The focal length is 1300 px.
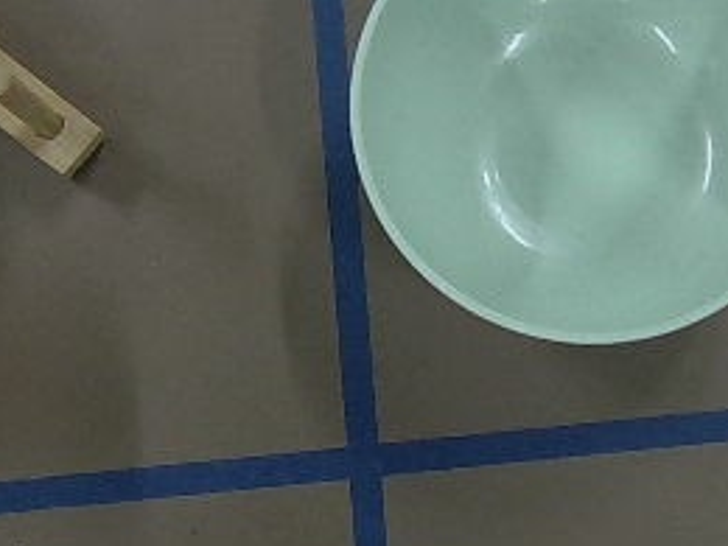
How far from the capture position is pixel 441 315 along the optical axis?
1.343 ft

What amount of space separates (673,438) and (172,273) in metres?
0.166

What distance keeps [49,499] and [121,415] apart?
0.111 ft

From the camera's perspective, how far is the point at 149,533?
41.1 centimetres

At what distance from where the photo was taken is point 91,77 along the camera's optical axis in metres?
0.436

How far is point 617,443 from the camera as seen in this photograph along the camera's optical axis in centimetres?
39.7

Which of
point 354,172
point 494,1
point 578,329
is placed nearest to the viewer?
point 578,329

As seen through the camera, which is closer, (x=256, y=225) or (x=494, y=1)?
(x=494, y=1)

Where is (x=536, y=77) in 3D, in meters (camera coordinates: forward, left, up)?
(0.400, -0.053, 0.061)

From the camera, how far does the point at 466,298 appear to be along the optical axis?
0.350 m

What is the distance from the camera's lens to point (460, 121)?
396 millimetres

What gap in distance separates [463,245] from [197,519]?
12.0 centimetres

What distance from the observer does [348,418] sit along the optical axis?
0.409 metres

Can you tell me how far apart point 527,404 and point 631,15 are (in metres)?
0.124

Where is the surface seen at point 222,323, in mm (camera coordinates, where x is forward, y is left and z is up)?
(418, 44, -16)

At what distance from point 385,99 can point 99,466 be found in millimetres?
147

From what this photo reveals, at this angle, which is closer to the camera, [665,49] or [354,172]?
[665,49]

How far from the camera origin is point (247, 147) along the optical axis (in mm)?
426

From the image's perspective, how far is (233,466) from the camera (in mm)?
411

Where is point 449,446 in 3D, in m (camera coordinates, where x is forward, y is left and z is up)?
(0.403, -0.027, -0.054)

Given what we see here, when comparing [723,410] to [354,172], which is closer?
[723,410]

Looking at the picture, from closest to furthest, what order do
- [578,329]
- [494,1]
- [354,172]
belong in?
1. [578,329]
2. [494,1]
3. [354,172]

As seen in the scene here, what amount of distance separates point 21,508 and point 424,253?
0.157 metres
